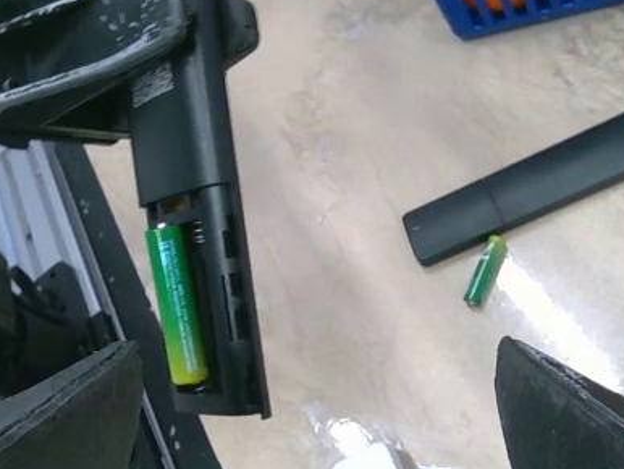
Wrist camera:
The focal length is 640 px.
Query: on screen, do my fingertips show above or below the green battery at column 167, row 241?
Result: below
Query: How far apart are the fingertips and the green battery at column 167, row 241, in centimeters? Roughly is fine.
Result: 5
